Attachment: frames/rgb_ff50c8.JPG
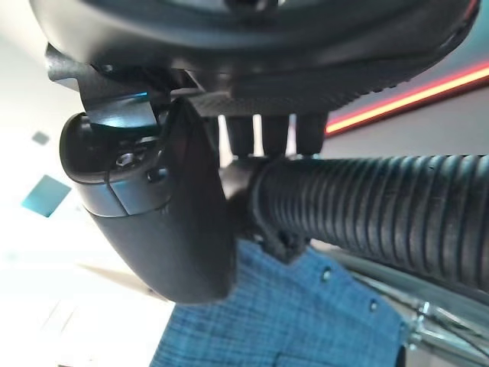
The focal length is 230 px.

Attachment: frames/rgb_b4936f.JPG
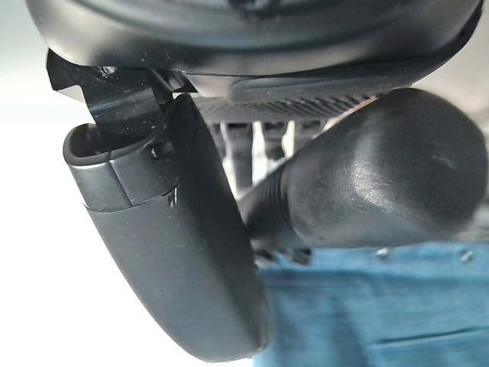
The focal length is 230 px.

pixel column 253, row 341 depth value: 80 millimeters
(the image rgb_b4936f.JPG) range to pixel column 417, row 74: 57 millimeters
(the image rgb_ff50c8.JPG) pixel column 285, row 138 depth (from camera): 105 millimeters
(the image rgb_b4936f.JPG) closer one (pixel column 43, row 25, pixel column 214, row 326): Pixel column 43, row 25
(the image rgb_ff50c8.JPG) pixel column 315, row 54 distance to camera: 47 millimeters
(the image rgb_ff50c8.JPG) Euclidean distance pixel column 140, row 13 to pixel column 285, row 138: 76 millimeters
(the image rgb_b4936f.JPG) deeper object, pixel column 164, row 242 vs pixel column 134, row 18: Pixel column 164, row 242
